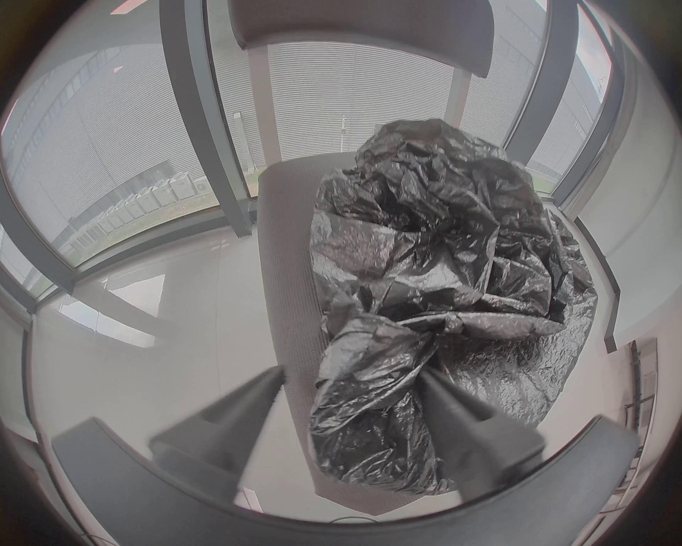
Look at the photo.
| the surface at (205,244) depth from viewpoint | 70.9cm |
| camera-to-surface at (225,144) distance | 46.3cm |
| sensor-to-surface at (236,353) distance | 49.6cm |
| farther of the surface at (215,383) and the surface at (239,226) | The surface at (239,226) |
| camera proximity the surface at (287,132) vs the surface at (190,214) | The surface at (287,132) |
